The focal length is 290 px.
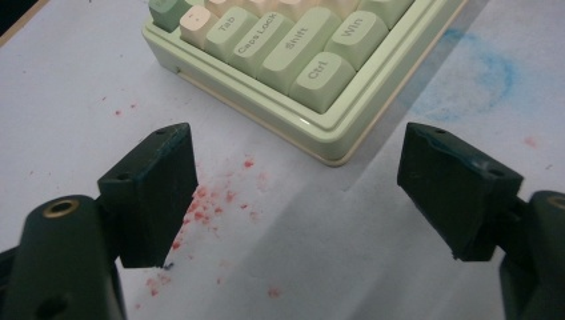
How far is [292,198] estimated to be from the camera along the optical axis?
12.5 centimetres

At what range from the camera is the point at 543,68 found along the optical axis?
0.113 metres

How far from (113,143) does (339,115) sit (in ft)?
0.468

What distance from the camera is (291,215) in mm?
121

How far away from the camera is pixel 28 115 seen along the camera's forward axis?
0.224m

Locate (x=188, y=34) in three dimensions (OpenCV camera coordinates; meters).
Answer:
(-0.047, -0.063, 0.144)

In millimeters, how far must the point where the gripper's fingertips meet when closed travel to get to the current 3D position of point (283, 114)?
18

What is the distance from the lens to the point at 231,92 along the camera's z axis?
0.450 feet

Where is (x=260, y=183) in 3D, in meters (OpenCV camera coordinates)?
(-0.010, 0.010, 0.132)

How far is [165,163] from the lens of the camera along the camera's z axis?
3.27 inches

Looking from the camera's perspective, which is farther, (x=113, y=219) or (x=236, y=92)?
(x=236, y=92)

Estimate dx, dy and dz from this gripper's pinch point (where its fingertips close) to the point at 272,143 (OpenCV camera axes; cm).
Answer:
(-1.0, -0.4, 3.2)

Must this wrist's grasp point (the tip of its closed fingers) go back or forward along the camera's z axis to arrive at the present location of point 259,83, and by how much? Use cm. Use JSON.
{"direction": "forward", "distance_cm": 1.8}

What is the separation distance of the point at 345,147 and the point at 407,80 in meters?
0.044

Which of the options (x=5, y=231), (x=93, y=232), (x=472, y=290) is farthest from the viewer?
(x=5, y=231)

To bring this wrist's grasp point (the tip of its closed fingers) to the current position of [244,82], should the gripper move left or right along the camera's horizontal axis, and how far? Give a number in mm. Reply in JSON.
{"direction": "left", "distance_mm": 22}

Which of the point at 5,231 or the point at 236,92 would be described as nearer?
the point at 236,92

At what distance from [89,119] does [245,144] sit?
12.6cm

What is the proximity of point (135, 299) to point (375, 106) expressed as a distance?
0.133 metres

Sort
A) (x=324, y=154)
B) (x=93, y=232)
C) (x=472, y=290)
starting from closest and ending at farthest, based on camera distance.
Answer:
(x=93, y=232), (x=472, y=290), (x=324, y=154)

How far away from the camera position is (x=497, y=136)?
0.108 m

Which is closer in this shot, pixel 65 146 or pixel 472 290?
pixel 472 290

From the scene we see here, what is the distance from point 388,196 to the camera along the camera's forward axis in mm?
112

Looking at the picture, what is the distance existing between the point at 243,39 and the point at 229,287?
107 millimetres

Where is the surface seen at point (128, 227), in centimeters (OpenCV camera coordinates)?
(-3.9, 1.7, 7.3)

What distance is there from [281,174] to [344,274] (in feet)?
0.162

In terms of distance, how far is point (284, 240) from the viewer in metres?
0.118
